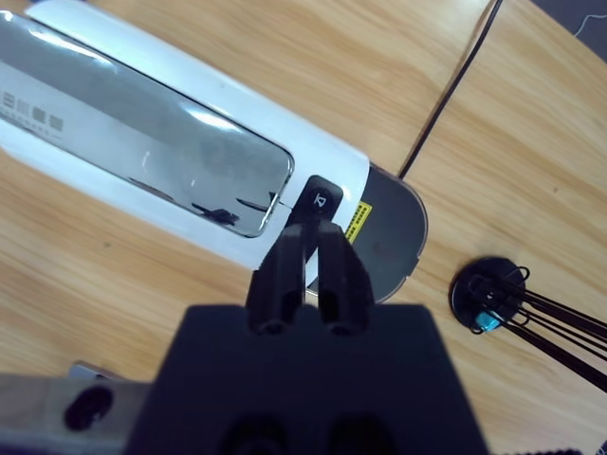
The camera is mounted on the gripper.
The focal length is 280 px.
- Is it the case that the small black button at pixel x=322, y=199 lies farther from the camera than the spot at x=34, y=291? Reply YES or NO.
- NO
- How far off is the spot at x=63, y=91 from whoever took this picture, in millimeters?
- It's 129 millimeters away.
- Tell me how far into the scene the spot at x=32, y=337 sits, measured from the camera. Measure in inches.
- That's 14.4 inches.
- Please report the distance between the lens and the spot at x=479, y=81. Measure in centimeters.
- Around 35.3 centimeters.
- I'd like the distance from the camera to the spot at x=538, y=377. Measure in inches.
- Estimated at 17.4 inches.
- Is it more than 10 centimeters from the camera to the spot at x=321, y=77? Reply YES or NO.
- YES
